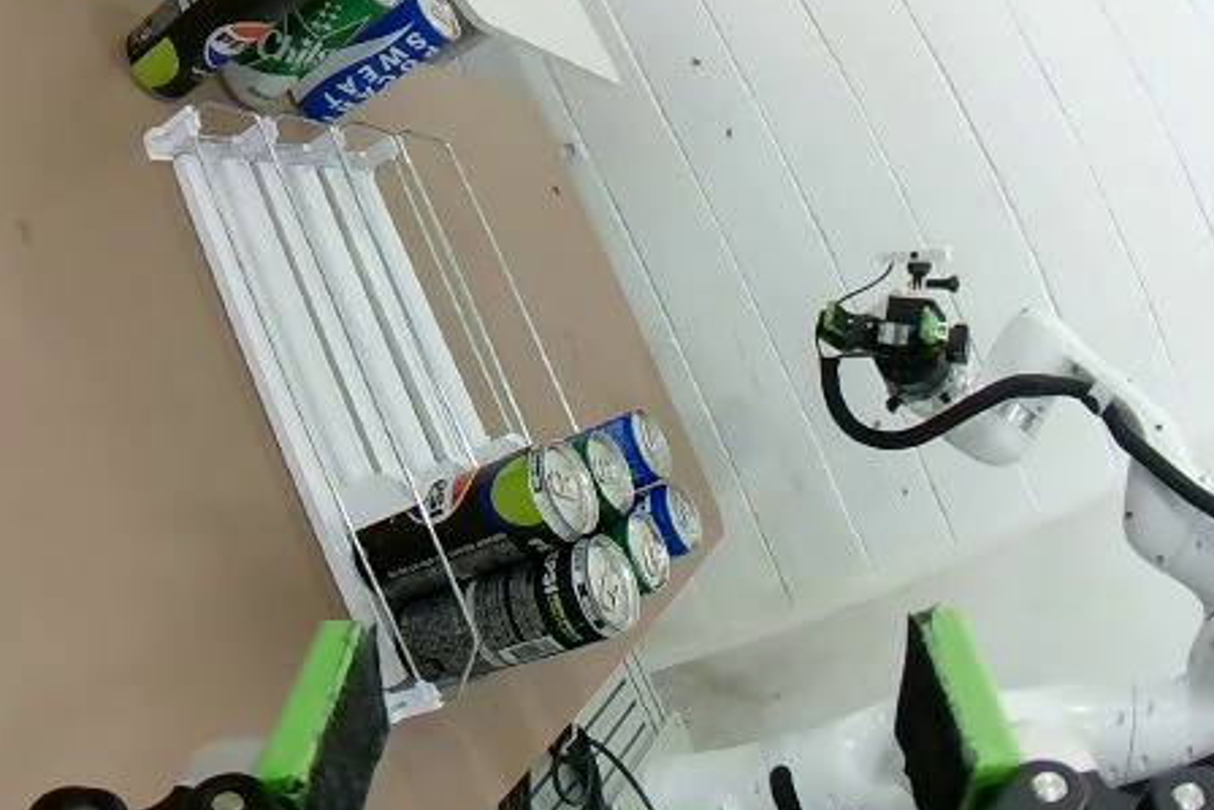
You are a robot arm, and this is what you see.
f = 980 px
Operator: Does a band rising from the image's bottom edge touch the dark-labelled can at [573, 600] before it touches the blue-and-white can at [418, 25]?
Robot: yes
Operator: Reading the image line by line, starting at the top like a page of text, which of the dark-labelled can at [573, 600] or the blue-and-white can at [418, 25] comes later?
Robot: the dark-labelled can
